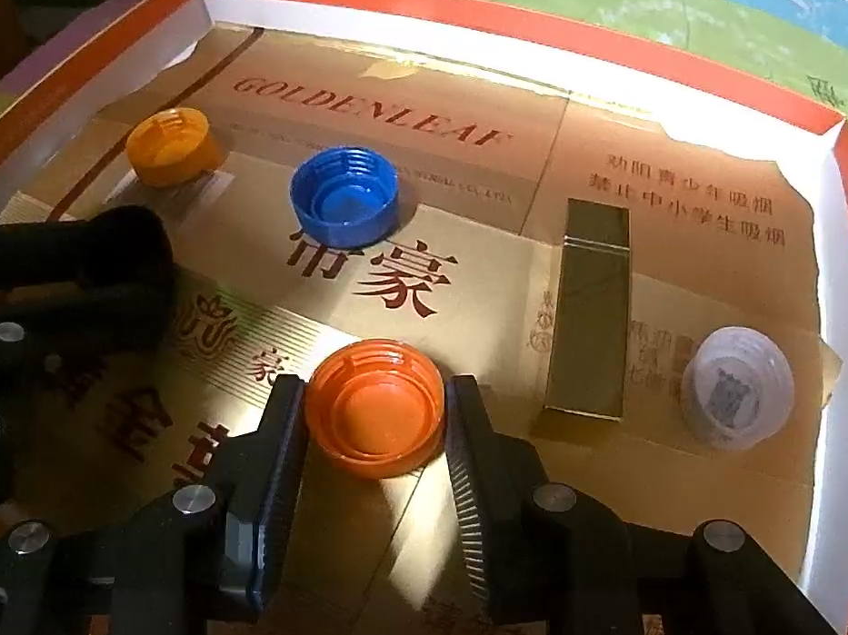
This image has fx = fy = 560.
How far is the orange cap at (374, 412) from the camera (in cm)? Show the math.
True span ~ 3.1 cm
Edge pixels: (374, 339), (374, 480)
Span in pixels = 480 - 339 = 141 px
Distance = focal length * true span / span in pixels = 560 * 3.1 / 141 = 12.3 cm
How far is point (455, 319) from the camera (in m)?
0.143
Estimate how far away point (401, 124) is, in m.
0.198
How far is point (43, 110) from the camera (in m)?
0.191
